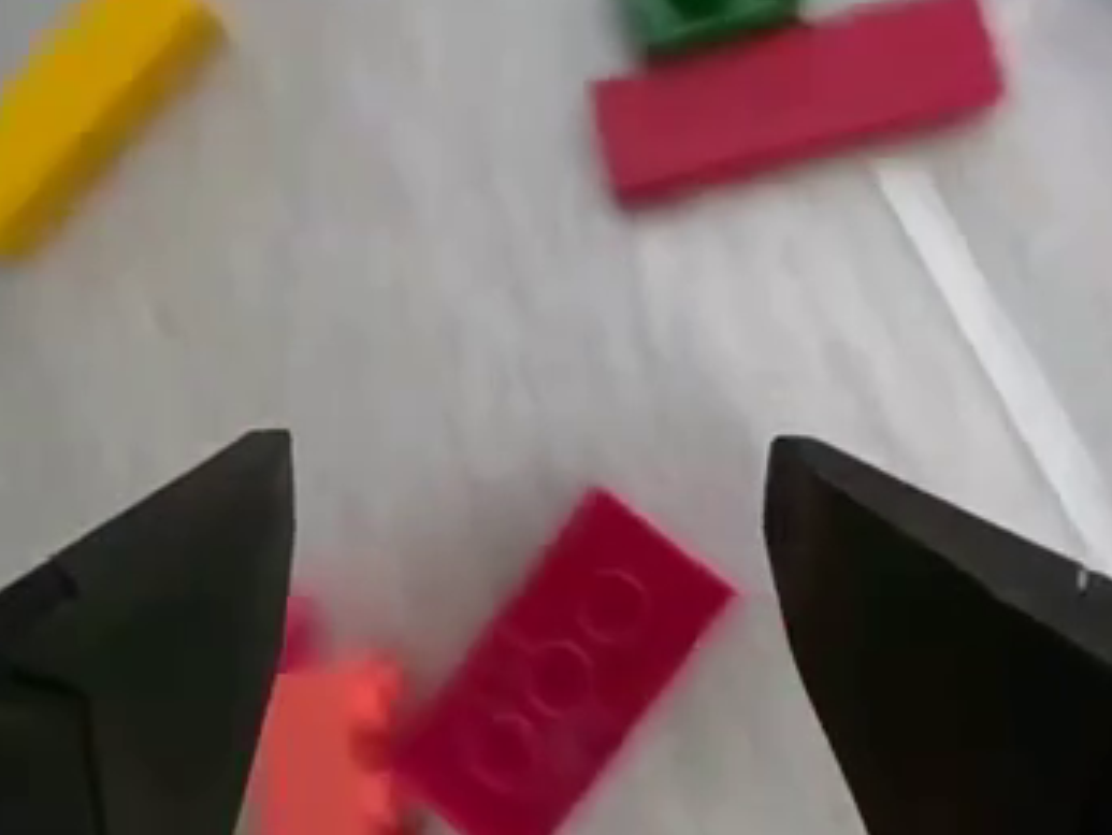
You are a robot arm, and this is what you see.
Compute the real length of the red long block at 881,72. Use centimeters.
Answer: It's about 7 cm long.
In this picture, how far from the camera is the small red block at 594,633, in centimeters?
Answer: It's 19 cm away.
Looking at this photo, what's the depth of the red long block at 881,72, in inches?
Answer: 8 in or so.
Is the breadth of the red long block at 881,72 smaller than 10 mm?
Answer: No
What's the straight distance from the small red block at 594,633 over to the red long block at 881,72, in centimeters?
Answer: 12 cm or so.
